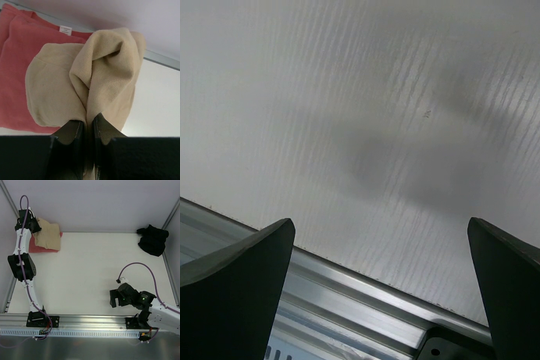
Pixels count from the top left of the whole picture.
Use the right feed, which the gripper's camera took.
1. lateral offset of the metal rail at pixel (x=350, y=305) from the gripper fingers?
left 2.3 centimetres
